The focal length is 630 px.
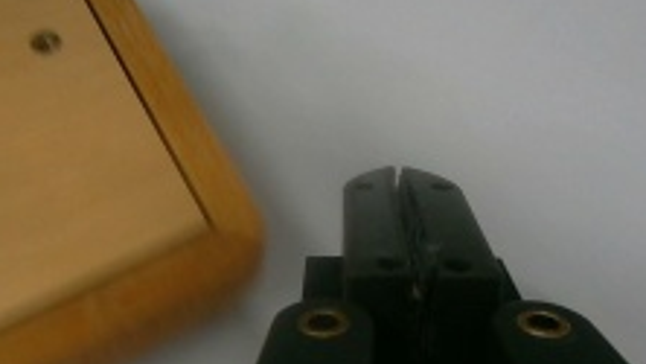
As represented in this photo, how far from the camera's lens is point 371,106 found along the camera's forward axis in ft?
0.59

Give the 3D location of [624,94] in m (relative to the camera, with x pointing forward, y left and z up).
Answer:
(0.175, -0.084, 0.024)

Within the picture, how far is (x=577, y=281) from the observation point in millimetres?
145

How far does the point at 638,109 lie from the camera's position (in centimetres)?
17.2

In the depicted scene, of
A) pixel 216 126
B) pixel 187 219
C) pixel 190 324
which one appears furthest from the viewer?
pixel 216 126

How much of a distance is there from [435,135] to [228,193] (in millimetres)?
70

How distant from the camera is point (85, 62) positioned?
129mm

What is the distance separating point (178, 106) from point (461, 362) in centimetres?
7.9

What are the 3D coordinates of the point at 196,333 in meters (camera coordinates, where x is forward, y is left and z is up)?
(0.145, 0.029, -0.035)

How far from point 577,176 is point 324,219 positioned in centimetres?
6.6

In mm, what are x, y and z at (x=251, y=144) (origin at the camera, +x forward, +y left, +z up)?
(176, 20, 10)

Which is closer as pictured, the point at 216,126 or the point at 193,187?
the point at 193,187

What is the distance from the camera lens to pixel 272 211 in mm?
163

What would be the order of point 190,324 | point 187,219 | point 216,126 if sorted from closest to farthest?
point 187,219, point 190,324, point 216,126

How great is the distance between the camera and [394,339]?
7.9 centimetres

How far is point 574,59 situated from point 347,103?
0.07 m

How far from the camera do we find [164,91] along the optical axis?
0.13 meters

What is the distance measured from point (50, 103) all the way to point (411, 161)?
89 mm

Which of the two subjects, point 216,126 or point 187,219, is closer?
point 187,219

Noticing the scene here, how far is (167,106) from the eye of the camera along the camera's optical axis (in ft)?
0.42

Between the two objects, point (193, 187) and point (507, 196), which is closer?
point (193, 187)

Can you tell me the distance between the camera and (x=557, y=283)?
14.5cm

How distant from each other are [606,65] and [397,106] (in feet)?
0.20
